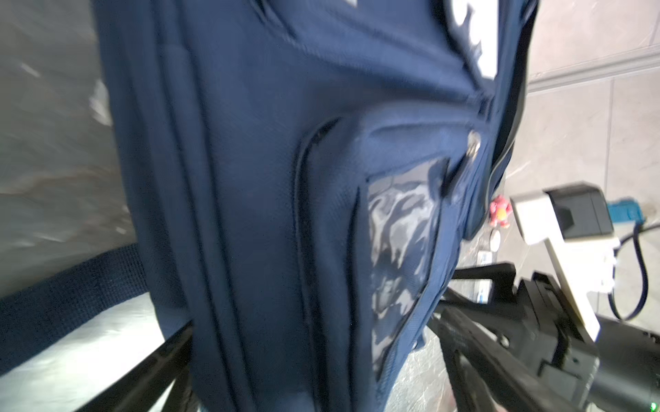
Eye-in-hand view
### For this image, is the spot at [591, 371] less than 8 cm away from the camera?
No.

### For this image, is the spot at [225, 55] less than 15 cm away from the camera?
Yes.

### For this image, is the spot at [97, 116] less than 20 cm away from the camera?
Yes.

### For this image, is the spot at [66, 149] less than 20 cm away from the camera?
Yes.

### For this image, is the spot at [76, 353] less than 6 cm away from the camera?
No.

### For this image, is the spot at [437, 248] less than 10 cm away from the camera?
No.

